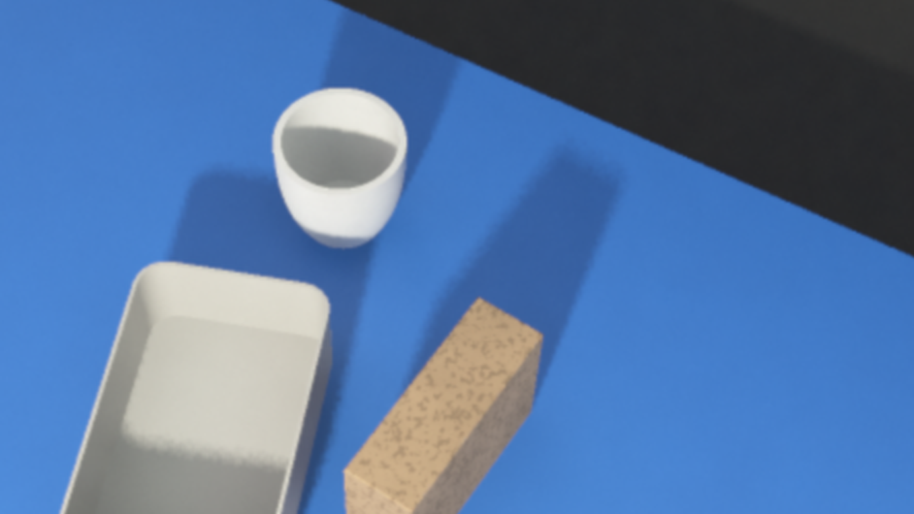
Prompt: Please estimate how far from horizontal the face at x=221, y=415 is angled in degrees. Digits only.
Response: 0

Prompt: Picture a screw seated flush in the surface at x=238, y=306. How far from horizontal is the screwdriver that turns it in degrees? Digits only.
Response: 0

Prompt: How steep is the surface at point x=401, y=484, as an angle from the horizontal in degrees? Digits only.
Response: 0

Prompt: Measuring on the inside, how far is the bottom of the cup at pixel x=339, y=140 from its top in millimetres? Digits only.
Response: 70

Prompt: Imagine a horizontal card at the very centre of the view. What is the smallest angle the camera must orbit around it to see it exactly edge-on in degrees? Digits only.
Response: 57

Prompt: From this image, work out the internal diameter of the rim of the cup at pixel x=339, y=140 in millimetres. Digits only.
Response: 67

